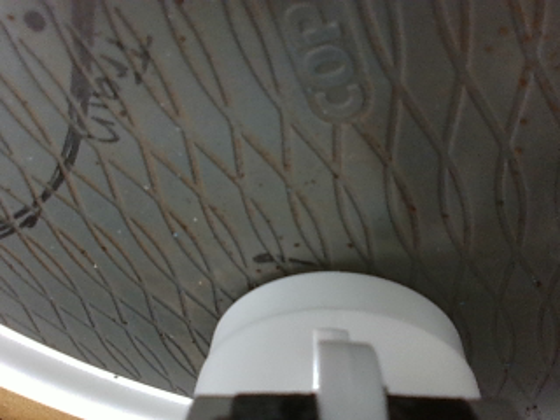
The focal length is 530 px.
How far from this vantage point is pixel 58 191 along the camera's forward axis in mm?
118

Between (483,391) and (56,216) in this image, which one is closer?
(56,216)

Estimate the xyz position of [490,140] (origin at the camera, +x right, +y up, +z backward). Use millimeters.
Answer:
(34, 12, -92)

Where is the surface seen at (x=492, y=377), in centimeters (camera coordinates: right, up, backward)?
(5.3, -4.4, -14.1)

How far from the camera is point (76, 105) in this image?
100 mm

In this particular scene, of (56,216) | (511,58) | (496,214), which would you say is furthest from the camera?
(56,216)

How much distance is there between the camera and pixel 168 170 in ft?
0.355

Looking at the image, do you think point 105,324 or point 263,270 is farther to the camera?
point 105,324

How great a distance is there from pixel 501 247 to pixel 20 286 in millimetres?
122

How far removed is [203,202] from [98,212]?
1.02 inches

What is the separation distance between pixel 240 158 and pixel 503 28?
50 millimetres

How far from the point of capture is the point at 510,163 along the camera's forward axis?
94 mm

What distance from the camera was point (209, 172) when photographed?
0.351ft

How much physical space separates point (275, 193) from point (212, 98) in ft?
0.078

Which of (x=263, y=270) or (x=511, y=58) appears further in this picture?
(x=263, y=270)

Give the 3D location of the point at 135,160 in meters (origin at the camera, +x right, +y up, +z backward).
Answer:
(-0.031, 0.010, -0.108)

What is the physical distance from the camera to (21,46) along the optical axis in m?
0.093

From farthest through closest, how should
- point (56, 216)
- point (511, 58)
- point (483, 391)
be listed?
point (483, 391), point (56, 216), point (511, 58)

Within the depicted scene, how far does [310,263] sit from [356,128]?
0.126 feet

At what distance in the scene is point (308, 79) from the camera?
0.292 feet

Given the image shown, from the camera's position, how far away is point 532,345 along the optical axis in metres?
0.129

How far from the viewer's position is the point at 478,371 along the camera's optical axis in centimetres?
14.0

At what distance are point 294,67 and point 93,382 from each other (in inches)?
5.12
